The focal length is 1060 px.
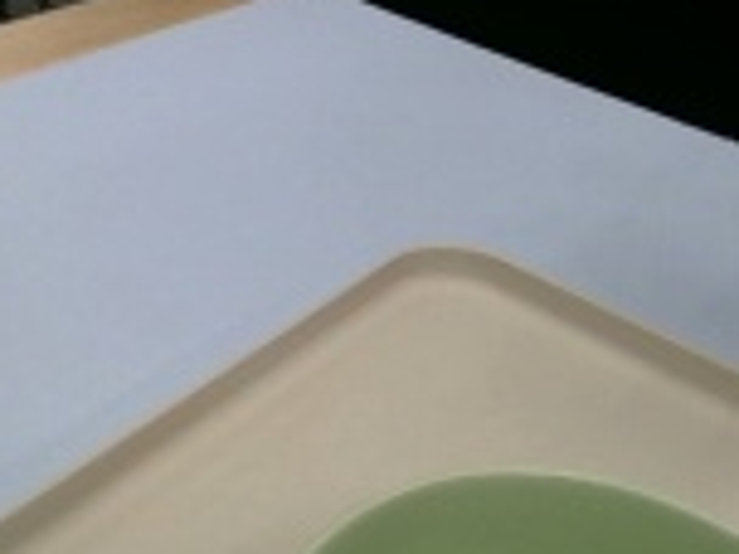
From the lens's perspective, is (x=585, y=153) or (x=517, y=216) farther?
(x=585, y=153)

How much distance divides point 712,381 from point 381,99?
9.00 inches

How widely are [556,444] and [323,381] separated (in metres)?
0.074

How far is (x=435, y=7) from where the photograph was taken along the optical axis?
1.140 m

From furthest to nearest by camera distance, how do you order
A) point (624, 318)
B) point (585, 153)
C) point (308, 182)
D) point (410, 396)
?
point (585, 153)
point (308, 182)
point (624, 318)
point (410, 396)

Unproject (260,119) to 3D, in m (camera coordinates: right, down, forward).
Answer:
(-0.052, -0.074, 0.488)

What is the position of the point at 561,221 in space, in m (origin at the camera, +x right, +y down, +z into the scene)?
(0.079, -0.024, 0.452)

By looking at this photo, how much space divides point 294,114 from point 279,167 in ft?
0.181

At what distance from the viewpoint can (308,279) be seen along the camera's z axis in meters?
0.390

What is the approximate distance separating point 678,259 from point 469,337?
0.114m

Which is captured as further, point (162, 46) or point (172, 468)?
point (162, 46)

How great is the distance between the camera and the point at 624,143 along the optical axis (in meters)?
0.523

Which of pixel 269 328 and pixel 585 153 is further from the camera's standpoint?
pixel 585 153

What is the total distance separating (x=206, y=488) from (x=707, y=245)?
25.1 centimetres

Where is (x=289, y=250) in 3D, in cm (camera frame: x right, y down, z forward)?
(-3.1, -1.1, 40.4)

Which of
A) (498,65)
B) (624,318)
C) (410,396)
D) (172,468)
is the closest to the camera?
(172,468)

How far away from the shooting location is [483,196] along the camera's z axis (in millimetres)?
458

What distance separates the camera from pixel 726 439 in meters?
0.348

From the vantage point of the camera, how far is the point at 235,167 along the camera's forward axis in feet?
1.470

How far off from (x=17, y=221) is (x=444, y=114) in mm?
224

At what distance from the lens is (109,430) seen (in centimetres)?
31.1

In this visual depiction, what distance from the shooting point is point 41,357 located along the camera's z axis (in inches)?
13.07

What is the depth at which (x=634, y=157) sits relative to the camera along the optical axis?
511 millimetres
